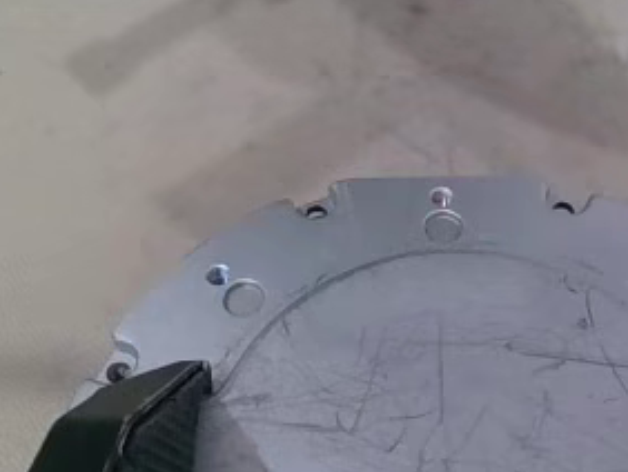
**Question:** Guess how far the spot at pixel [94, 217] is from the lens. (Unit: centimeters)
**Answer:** About 15.7 cm from the camera.

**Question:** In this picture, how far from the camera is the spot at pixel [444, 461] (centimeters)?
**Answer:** It's roughly 9.6 cm from the lens.

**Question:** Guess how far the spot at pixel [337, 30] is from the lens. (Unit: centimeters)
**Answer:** Around 18.0 cm.

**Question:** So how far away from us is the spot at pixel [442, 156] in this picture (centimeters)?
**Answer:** Roughly 16.5 cm from the viewpoint.

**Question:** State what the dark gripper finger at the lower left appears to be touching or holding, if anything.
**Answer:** The dark finger overlaps the edge of the round metal plate, but it isn't clear whether it is gripping it.

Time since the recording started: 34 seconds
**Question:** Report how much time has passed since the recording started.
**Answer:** 34 seconds have passed since the recording started.

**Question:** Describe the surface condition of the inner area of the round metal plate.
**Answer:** Scratched and scuffed

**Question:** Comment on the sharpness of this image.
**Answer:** The image is somewhat soft and low in resolution, with a blurry background.

